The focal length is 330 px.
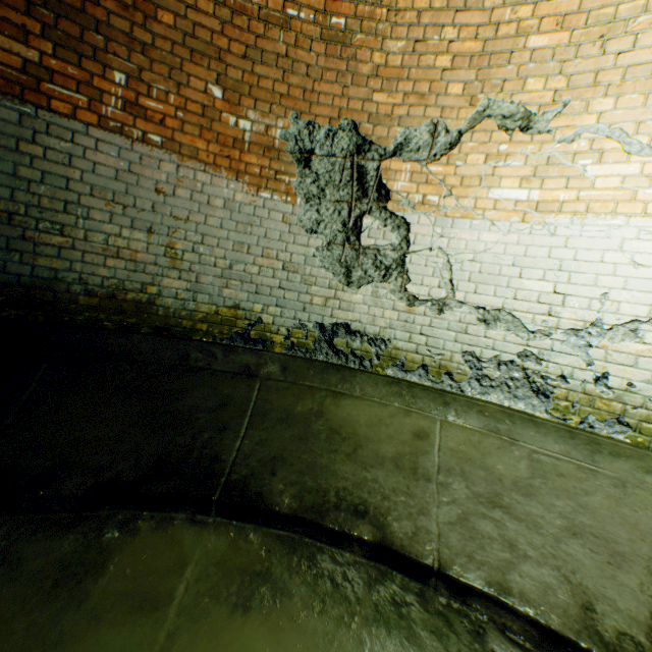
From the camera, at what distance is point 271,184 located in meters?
3.15

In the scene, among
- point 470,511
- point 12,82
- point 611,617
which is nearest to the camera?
point 611,617

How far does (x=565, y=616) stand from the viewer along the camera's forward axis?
4.84ft

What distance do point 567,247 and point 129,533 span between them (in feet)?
11.5

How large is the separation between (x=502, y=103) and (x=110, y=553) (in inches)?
158

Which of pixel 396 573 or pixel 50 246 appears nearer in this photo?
pixel 396 573

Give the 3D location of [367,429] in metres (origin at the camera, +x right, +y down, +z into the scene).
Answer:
(0.35, 0.88, 2.78)

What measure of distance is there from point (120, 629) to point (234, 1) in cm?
408

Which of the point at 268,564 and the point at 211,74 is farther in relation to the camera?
the point at 211,74

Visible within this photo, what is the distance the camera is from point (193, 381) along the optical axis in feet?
9.56

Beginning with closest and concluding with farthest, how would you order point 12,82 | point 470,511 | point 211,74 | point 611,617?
point 611,617, point 470,511, point 12,82, point 211,74

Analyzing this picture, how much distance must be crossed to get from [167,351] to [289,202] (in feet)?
6.06

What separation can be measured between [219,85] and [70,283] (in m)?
2.16

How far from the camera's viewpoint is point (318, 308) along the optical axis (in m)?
3.29

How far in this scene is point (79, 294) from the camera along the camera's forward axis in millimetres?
2807

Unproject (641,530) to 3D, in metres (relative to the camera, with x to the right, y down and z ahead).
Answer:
(1.92, 1.25, 1.99)

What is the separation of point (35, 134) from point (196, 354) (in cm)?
209

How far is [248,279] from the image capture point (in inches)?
127

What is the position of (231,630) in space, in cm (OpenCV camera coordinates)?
(-37, 119, 128)

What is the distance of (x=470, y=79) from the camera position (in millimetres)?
2775

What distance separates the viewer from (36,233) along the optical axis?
102 inches

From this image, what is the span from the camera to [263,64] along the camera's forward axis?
2.91m

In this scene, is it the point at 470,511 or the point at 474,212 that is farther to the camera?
the point at 474,212
